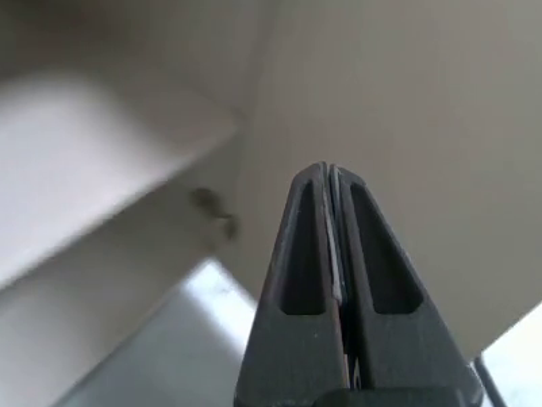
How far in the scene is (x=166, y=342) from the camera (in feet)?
2.520

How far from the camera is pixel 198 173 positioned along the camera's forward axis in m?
0.677

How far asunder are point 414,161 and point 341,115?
0.326 ft

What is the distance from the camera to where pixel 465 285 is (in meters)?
0.504

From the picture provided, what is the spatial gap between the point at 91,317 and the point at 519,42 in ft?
1.969

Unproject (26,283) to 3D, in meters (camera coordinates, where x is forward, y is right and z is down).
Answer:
(0.613, -0.331, 0.108)

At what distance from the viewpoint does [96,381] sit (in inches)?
27.02

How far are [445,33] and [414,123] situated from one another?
96mm

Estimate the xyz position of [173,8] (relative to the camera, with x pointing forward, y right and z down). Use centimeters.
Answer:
(55.3, -12.0, -24.2)

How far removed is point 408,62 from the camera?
1.436ft

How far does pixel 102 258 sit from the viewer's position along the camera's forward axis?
675 millimetres

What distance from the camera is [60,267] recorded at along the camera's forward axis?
647 mm

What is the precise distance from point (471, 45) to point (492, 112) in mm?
67

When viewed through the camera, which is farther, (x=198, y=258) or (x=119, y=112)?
(x=198, y=258)

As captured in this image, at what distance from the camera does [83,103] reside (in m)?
0.520

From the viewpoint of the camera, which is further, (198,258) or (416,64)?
(198,258)

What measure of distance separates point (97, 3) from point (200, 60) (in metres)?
0.177

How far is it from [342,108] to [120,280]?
40.8 centimetres

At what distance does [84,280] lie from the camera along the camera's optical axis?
25.34 inches

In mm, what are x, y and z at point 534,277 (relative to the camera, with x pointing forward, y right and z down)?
(437, 273, 77)

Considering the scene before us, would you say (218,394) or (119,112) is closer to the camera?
(119,112)
